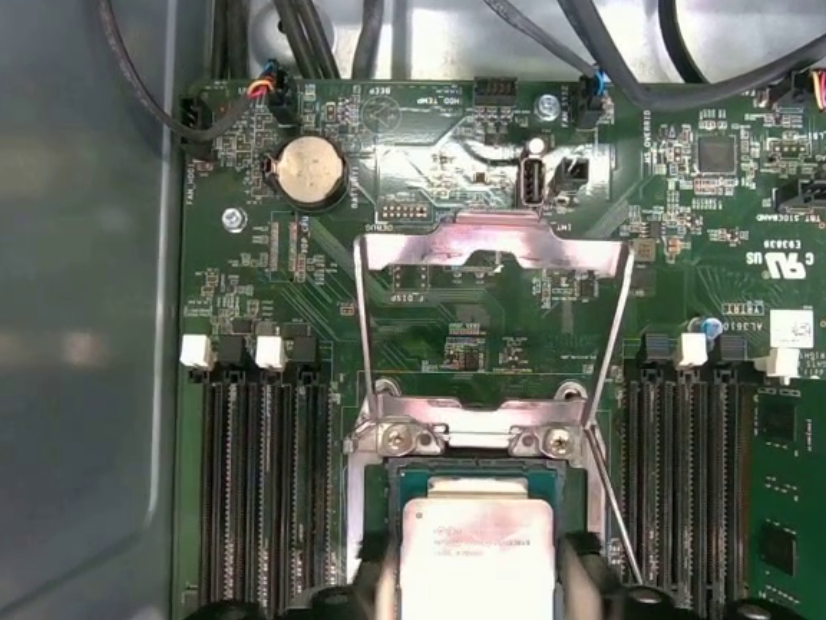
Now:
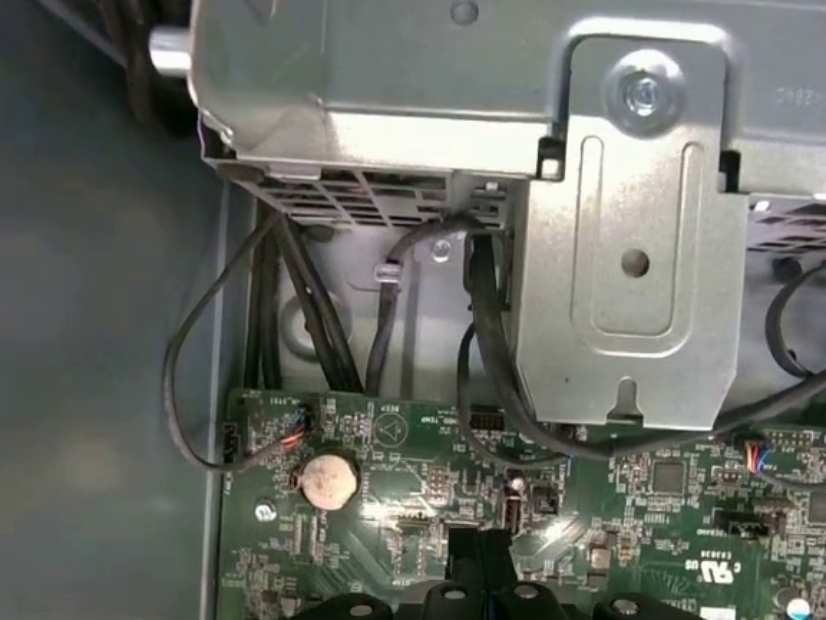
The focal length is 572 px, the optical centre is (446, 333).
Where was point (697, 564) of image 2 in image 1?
[761, 257]
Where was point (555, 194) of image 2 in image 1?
out of view
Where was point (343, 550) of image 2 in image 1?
[329, 262]
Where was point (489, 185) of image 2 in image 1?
out of view
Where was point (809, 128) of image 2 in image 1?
out of view
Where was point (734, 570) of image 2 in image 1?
[807, 262]
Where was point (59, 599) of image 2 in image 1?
out of view
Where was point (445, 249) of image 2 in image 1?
out of view
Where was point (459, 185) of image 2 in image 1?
out of view
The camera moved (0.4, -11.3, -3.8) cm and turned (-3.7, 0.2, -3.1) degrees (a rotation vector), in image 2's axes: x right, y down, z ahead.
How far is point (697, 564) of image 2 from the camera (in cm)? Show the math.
Same point in image 1: (761, 257)
Lens distortion: small
Corrected for the turn = (761, 257) rotated by (3.7, -0.2, 3.1) degrees = (766, 237)
Shift in y = 237 - 564 = -327 px
Pixels from centre = 237 - 333 = -96 px
Depth = (focal length * move down - pixels from centre * move ahead) / shift = (572 * (-11.3) - (-96) * (-3.8)) / (-327) = (-6463.6 - 364.8) / (-327) = -6828.4 / (-327) = 20.9 cm
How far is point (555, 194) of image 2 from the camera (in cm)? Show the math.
Same point in image 1: out of view, so can't triangulate
Estimated depth ~ 12.3 cm
